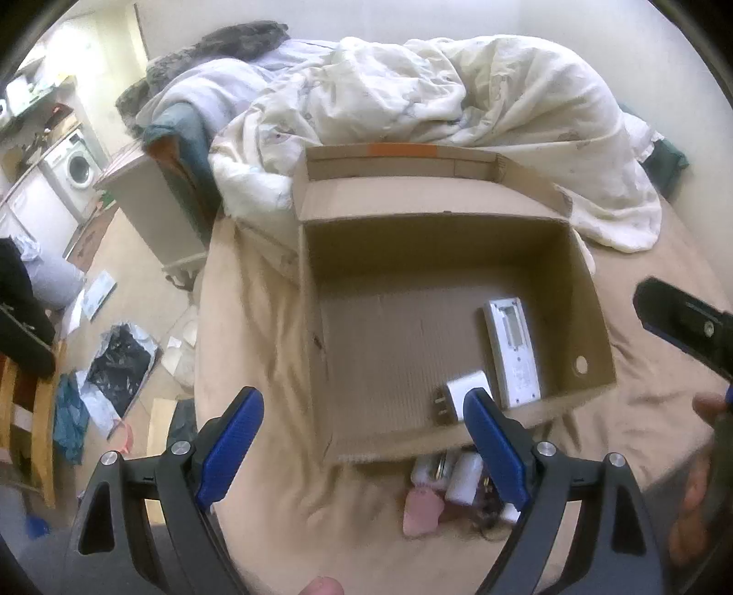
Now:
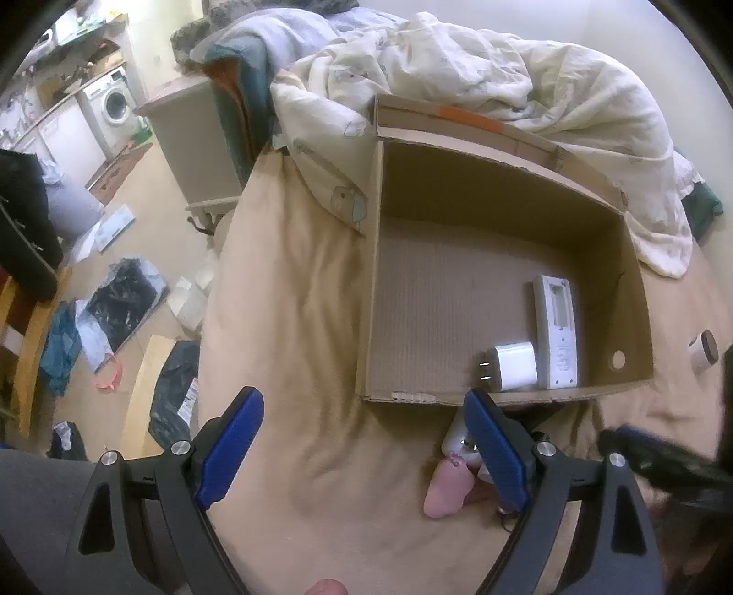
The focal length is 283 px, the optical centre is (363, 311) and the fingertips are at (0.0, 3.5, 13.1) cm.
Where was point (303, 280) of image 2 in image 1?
[269, 347]
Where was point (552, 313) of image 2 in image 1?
[505, 336]
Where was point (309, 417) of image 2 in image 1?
[293, 468]
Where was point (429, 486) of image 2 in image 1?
[404, 512]
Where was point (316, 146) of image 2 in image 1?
[255, 222]
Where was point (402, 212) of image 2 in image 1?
[342, 273]
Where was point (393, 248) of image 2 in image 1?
[338, 308]
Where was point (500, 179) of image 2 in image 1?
[428, 225]
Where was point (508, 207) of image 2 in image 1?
[442, 246]
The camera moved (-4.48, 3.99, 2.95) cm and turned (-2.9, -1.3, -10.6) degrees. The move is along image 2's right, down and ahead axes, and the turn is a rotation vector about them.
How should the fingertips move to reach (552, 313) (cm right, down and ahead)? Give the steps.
In image 1: (505, 336)
Lens distortion: too large to triangulate
Estimated depth ≈ 25.0 cm
Right of the camera ≈ 19.9 cm
Down from the camera ≈ 0.3 cm
From the fingertips = (right, down, depth) - fingertips = (19.9, 0.3, 25.0) - (0.0, 3.5, 13.1) = (19.9, -3.2, 11.9) cm
If I closed now, would that point be between the fingertips? no
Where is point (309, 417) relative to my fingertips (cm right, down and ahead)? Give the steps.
In image 1: (293, 468)
Lens distortion: too large to triangulate
Estimated depth ≈ 22.3 cm
Right of the camera ≈ -4.5 cm
Down from the camera ≈ 8.9 cm
From the fingertips = (right, down, depth) - fingertips = (-4.5, 8.9, 22.3) - (0.0, 3.5, 13.1) = (-4.5, 5.4, 9.2) cm
If I closed now, would that point be between the fingertips? no
